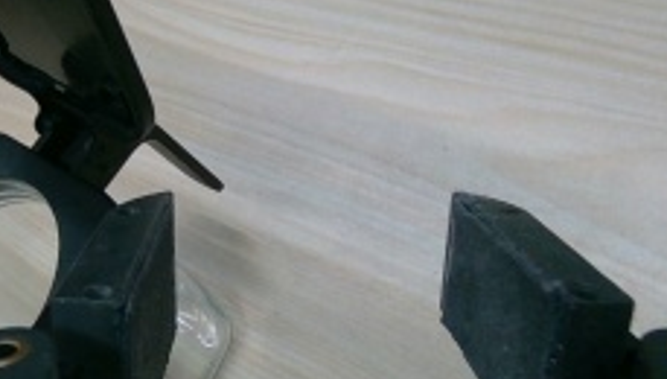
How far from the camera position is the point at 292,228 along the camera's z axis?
0.224m

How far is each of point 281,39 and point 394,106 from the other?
2.46 inches

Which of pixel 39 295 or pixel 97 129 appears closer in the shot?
pixel 97 129

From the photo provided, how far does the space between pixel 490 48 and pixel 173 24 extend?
142 mm

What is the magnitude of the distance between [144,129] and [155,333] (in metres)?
0.057

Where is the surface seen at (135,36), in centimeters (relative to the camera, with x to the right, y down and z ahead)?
(-9.4, -7.2, 29.1)

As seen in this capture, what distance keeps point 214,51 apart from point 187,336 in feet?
0.425

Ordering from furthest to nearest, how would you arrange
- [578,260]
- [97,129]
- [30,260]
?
[30,260] → [97,129] → [578,260]

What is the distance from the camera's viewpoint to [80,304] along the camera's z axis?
69 millimetres

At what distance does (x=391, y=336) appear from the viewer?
199mm

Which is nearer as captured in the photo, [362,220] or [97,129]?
[97,129]

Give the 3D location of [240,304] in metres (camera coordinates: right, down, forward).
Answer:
(-0.032, 0.039, 0.214)

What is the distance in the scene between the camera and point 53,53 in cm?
13.1

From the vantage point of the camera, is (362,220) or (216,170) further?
(216,170)

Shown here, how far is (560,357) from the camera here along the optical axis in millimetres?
76

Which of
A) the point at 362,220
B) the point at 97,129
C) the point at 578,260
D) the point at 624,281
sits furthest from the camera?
the point at 362,220

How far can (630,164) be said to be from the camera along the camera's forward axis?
211 mm

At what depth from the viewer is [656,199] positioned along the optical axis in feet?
0.669

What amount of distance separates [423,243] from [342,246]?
2.7 cm

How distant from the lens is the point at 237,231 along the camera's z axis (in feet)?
0.748

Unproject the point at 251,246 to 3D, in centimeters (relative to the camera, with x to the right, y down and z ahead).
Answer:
(-3.0, 2.0, 22.4)

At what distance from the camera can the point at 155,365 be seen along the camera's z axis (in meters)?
0.084

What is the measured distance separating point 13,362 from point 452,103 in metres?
0.195
